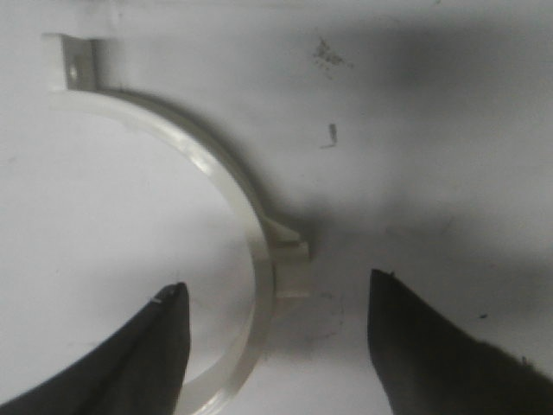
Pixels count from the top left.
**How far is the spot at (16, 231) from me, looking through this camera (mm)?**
About 153 millimeters.

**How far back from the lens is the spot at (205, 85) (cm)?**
About 14.2 centimeters.

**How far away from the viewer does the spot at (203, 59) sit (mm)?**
About 141 millimeters.

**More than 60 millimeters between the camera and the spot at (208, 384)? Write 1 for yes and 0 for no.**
1

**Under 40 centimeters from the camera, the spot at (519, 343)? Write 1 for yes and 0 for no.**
1

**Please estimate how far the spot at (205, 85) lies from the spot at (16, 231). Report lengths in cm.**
About 8.5 centimeters.

